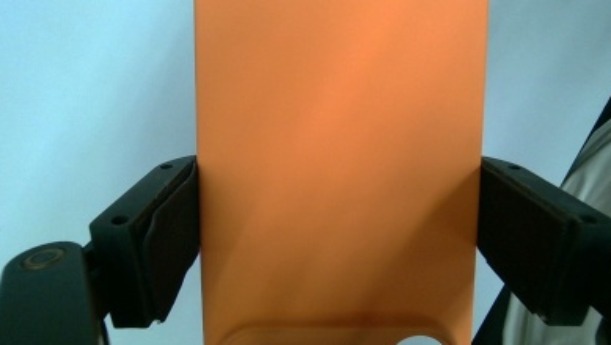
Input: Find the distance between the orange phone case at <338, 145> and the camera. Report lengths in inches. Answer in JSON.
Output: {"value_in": 3.2}
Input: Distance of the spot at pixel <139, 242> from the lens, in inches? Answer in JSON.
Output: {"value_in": 2.5}
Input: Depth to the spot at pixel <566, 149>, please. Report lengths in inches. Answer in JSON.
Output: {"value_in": 8.0}
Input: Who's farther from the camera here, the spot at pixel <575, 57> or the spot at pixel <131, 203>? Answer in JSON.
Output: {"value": "spot at pixel <575, 57>"}
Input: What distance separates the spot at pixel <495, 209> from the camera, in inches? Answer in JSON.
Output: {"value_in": 3.1}
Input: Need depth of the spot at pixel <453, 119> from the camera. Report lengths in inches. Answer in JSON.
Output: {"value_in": 3.2}
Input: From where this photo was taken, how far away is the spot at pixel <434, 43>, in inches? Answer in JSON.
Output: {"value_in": 3.2}
